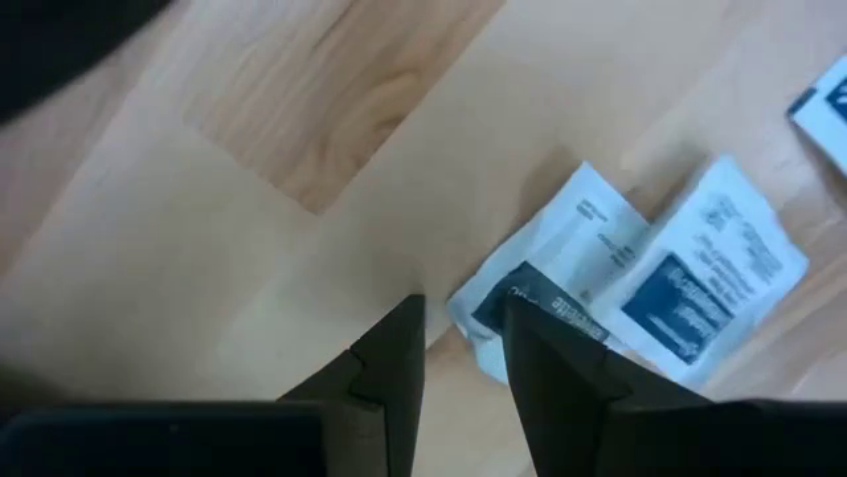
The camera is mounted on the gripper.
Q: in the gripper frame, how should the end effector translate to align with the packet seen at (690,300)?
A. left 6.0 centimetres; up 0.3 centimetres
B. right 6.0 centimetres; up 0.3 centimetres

B

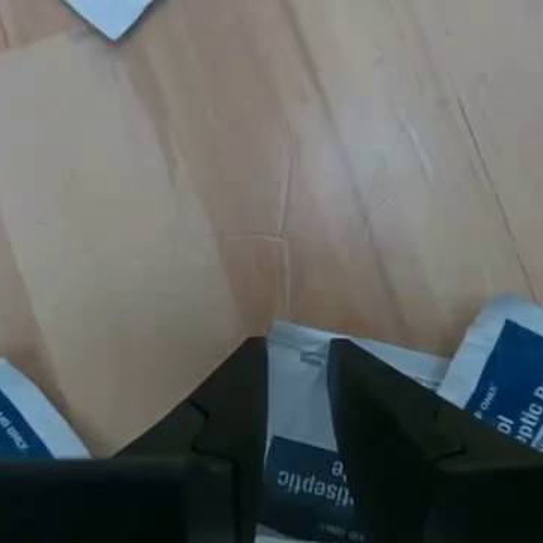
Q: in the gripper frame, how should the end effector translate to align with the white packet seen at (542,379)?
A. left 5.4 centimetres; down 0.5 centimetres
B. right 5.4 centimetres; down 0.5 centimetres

B

